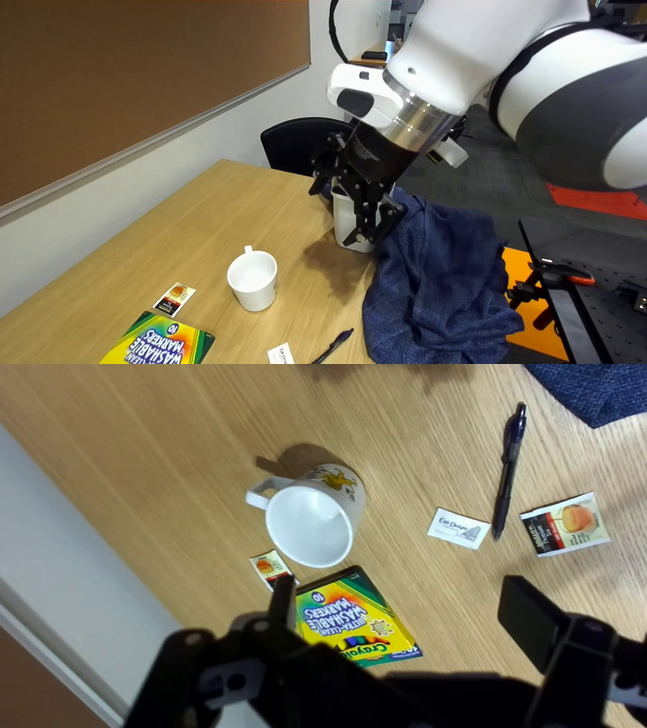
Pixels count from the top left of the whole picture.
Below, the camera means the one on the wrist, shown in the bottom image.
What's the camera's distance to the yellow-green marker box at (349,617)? 0.534 m.
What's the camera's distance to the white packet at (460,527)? 0.411 m.
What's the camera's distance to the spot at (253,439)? 0.452 m.
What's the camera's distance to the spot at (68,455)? 0.590 m.
